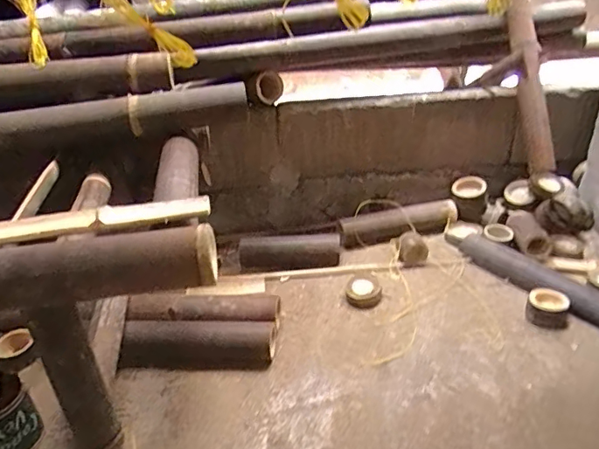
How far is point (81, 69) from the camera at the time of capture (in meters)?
1.068

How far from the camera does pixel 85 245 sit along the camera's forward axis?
26.46 inches

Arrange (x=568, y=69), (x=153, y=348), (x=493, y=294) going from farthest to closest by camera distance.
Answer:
(x=568, y=69)
(x=493, y=294)
(x=153, y=348)

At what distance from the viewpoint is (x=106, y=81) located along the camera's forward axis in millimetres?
1061

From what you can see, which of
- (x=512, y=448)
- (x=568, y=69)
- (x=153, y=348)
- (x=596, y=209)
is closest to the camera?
(x=512, y=448)

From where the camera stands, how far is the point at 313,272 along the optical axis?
3.999ft

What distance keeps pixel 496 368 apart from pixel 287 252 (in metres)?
0.564

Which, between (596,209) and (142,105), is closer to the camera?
(142,105)

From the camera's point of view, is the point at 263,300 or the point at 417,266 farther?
the point at 417,266

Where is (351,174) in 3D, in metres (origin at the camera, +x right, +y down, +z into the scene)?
(0.144, -0.138, 1.376)

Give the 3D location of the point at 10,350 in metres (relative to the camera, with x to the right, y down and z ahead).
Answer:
(-0.591, 0.259, 1.026)

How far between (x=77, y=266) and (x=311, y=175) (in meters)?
0.820

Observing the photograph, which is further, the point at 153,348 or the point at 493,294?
the point at 493,294

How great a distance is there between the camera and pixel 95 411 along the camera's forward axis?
74.9 cm

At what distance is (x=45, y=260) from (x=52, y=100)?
21.45 inches

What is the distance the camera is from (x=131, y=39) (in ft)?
3.622

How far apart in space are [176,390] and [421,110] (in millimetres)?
888

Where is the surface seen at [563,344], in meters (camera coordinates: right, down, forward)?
(0.508, 0.231, 0.965)

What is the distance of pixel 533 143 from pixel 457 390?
2.356ft

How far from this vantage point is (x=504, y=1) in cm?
124.9

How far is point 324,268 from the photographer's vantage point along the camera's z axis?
1231 mm

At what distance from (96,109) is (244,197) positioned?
455 millimetres

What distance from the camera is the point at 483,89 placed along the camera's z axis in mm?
1316
